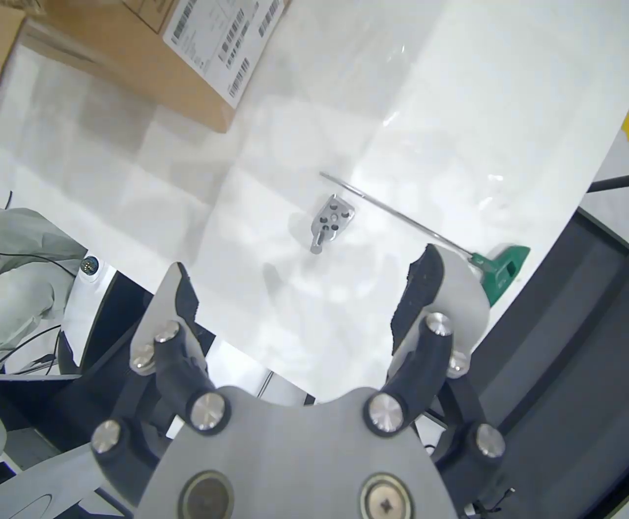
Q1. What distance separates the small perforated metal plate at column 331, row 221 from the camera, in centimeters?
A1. around 21 cm

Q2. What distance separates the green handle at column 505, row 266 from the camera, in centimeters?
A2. around 18 cm

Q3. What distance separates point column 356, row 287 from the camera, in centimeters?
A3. around 22 cm

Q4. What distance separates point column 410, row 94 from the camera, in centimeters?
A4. around 19 cm

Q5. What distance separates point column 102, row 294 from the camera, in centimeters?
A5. around 57 cm

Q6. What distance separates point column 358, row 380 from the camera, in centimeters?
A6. around 24 cm

